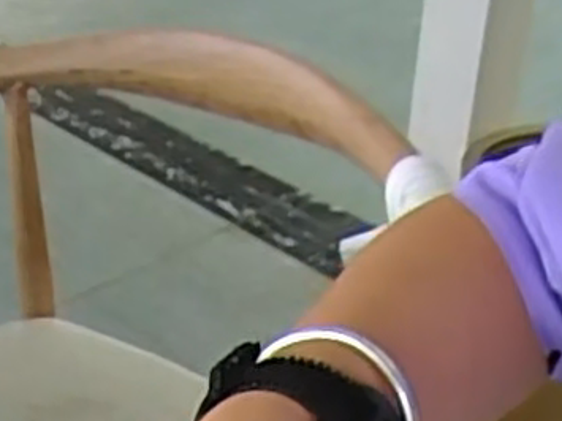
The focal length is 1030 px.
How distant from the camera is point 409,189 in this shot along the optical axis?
27.57 inches

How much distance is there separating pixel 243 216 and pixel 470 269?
1607mm

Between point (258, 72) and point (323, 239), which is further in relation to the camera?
point (323, 239)

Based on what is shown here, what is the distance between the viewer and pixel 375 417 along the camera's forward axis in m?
0.281

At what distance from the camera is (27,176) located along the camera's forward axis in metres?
0.926

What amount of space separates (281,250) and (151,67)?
1.054 m

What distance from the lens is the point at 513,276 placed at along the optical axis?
0.360 meters

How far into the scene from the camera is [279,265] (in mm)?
1862

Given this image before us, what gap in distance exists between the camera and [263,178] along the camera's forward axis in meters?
2.205

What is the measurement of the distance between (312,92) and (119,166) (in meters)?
1.363

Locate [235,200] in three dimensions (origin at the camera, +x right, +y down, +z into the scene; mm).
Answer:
(-89, -20, 1967)

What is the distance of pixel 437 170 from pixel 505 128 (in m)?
0.771

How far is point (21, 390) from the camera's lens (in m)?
0.849

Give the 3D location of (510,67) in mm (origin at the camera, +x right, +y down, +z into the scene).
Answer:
(293, -186, 1404)

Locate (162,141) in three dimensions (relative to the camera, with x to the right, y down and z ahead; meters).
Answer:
(-0.257, -0.150, 2.222)

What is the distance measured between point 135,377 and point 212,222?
3.469 feet

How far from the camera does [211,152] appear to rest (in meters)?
2.221

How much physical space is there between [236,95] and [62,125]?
4.822 ft

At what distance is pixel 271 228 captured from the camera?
6.336 feet
